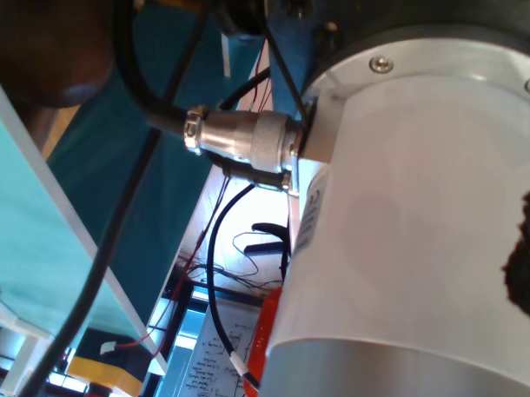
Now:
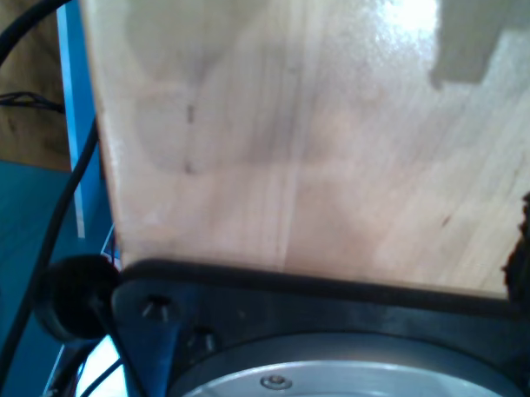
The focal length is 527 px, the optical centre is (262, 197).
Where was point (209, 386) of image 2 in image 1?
[332, 70]
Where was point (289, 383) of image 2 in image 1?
[391, 66]
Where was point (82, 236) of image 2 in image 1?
[230, 75]
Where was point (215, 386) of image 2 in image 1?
[335, 69]
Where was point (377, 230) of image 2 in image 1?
out of view
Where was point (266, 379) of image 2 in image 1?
[374, 61]
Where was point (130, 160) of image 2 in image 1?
out of view
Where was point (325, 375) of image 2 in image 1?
[419, 58]
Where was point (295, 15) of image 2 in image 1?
out of view
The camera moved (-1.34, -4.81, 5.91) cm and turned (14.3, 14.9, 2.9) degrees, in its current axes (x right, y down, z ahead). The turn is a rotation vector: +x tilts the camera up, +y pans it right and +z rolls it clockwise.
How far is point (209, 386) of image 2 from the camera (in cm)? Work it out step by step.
In image 1: (332, 70)
Lens distortion: small
Corrected for the turn = (332, 70) rotated by (-14.3, -14.9, -2.9) degrees = (190, 205)
Shift in y = 205 − 386 = -181 px
Pixels from centre = 205 − 197 = 8 px
Depth = (focal length × move down − pixels from centre × move ahead) ÷ shift = (527 × (-4.81) − 8 × 5.91) ÷ (-181) = (-2534.87 − 47.28) ÷ (-181) = -2582.15 ÷ (-181) = 14.3 cm
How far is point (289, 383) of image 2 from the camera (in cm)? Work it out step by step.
In image 1: (391, 66)
Lens distortion: small
Corrected for the turn = (391, 66) rotated by (-14.3, -14.9, -2.9) degrees = (246, 200)
Shift in y = 200 − 383 = -183 px
Pixels from centre = 200 − 197 = 3 px
Depth = (focal length × move down − pixels from centre × move ahead) ÷ shift = (527 × (-4.81) − 3 × 5.91) ÷ (-183) = (-2534.87 − 17.73) ÷ (-183) = -2552.6 ÷ (-183) = 13.9 cm
